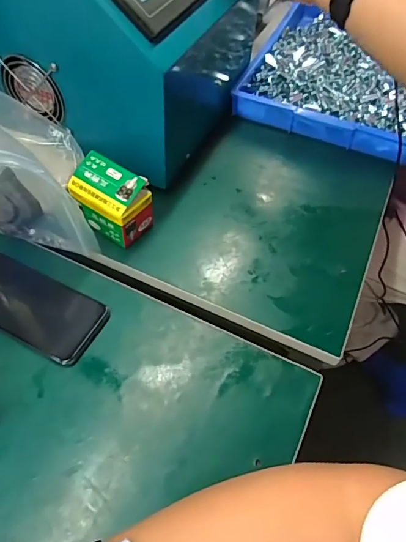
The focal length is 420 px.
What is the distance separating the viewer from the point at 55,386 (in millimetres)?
383

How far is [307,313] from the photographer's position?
0.45 meters

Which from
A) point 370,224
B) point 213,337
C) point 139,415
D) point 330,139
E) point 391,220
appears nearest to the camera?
point 139,415

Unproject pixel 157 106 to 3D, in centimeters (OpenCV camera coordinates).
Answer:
(-4.7, -17.1, 43.2)

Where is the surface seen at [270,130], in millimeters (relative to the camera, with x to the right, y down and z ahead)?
(103, -215, 639)

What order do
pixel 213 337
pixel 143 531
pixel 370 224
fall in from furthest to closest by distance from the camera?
pixel 370 224 → pixel 213 337 → pixel 143 531

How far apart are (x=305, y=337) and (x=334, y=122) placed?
1.096ft

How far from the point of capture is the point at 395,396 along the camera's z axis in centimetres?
111.6

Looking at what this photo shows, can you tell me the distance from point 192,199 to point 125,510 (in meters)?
0.35

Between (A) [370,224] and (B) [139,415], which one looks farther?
(A) [370,224]

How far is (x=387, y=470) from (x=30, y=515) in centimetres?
27.1

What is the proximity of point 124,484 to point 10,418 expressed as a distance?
11.5 centimetres

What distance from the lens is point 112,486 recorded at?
0.34 metres

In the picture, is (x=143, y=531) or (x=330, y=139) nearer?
(x=143, y=531)

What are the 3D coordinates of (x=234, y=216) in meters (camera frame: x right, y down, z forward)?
(0.040, -0.069, 0.529)

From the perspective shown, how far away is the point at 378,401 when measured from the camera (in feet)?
3.65

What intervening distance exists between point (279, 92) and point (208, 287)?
35.5 centimetres

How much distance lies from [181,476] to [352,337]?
28.15 inches

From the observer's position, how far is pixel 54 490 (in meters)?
0.34

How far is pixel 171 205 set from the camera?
528 millimetres

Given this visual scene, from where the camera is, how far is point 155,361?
41.1 centimetres

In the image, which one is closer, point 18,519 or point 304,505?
point 304,505

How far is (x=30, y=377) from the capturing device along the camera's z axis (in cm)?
38.5
